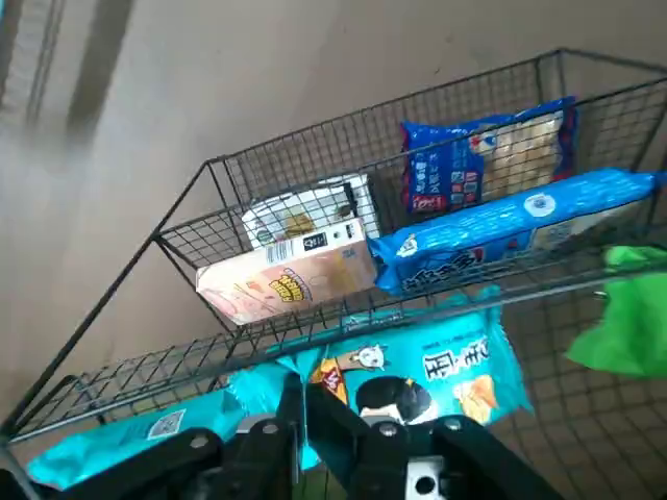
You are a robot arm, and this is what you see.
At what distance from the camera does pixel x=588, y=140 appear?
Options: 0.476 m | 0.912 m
0.476 m
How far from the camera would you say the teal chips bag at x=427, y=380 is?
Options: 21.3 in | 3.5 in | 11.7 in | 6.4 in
6.4 in
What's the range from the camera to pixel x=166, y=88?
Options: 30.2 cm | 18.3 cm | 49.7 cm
49.7 cm
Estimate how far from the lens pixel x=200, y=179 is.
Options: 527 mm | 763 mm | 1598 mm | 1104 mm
527 mm
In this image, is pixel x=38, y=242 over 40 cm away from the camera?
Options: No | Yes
Yes
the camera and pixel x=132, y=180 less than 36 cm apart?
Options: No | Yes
No
